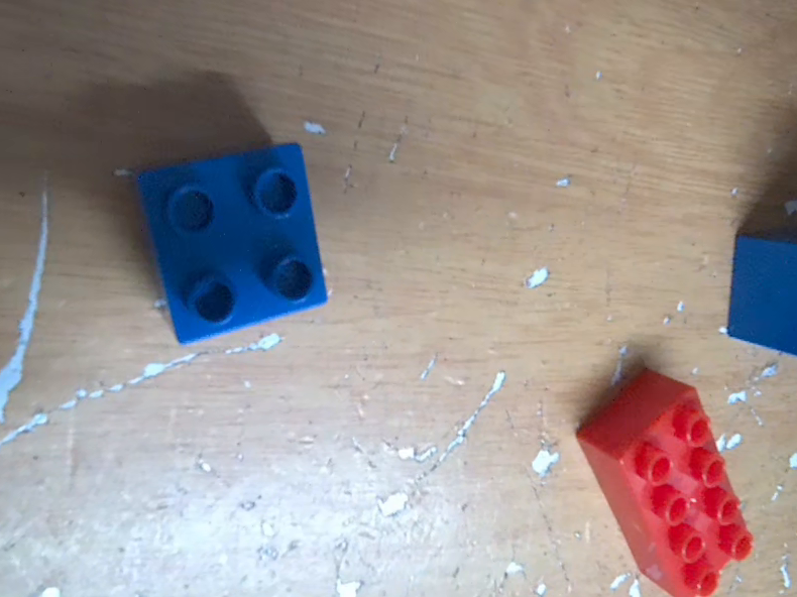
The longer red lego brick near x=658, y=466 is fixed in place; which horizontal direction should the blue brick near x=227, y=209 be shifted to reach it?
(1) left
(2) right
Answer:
2
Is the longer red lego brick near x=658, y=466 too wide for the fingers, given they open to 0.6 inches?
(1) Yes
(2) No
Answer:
1
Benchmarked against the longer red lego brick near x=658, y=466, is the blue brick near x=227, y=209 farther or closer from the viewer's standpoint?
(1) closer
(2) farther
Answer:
1
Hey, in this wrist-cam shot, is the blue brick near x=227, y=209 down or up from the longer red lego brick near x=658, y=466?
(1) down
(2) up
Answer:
2
